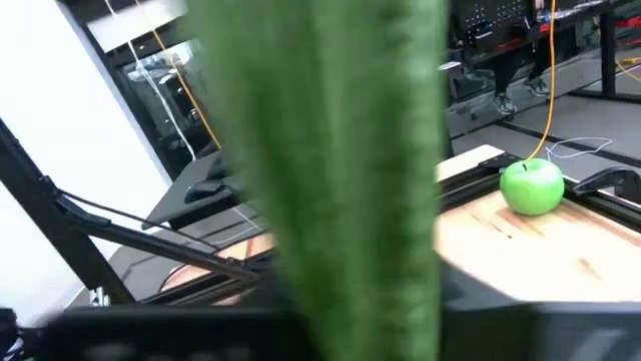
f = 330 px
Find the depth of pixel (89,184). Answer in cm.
256.8 cm
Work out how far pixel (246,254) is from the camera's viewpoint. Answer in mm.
664 mm
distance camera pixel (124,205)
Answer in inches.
111.1 in
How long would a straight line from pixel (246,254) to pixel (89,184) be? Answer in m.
2.579 m
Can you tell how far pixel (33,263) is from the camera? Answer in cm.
231.9 cm
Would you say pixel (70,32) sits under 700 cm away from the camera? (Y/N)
Y
